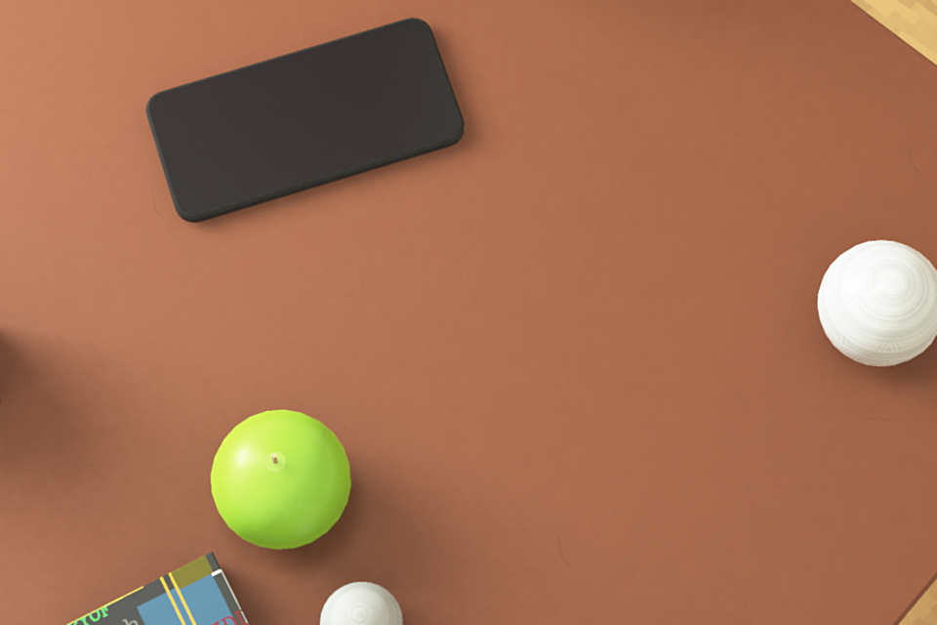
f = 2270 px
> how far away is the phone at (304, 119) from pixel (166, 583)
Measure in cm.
Around 26.2cm
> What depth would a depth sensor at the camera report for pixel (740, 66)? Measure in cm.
Around 122.0cm
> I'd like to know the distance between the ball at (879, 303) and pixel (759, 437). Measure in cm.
Around 9.5cm
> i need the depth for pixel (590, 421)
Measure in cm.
Around 115.3cm
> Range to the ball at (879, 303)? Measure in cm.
Around 110.9cm
